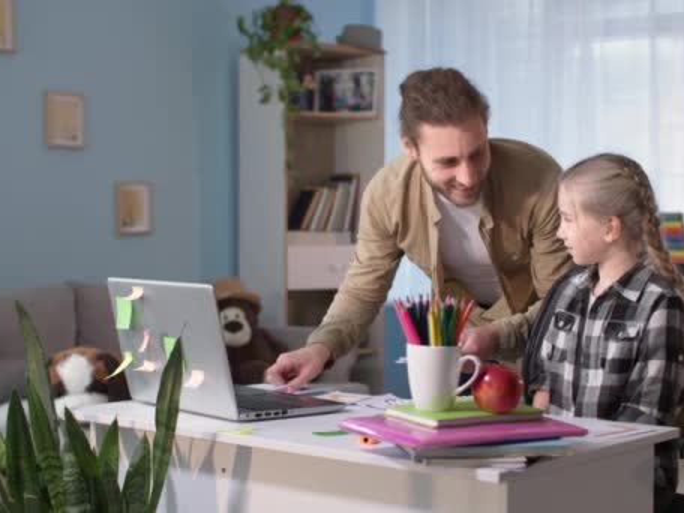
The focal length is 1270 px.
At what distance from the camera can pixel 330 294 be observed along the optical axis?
19.1 ft

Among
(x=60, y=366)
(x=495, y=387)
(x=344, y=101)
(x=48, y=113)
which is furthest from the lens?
(x=344, y=101)

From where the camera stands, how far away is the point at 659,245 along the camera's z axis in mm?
2273

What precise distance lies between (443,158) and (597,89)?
3.55 meters

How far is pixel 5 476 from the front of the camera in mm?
2184

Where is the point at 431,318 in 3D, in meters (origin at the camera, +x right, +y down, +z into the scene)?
(0.13, 0.09, 1.80)

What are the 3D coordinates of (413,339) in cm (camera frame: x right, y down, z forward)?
(10, 12, 184)

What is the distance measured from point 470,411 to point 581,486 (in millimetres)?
194

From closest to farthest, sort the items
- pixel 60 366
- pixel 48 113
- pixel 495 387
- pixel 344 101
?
pixel 495 387 < pixel 60 366 < pixel 48 113 < pixel 344 101

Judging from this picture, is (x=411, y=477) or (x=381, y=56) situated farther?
(x=381, y=56)

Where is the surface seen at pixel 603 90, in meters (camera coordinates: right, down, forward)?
(1.22, -0.77, 5.84)

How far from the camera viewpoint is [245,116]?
555 cm

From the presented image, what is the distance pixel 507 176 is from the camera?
273 cm

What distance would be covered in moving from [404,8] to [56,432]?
4.52 m

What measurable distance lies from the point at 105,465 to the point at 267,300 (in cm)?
343

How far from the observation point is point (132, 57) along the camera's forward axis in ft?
16.8

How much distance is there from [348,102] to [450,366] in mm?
3961

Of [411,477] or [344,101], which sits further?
[344,101]

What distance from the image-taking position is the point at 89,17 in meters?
4.92

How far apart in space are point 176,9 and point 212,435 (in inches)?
143

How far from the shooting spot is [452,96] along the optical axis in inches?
97.7

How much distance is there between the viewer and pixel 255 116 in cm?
552

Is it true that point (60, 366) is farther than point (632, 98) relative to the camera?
No
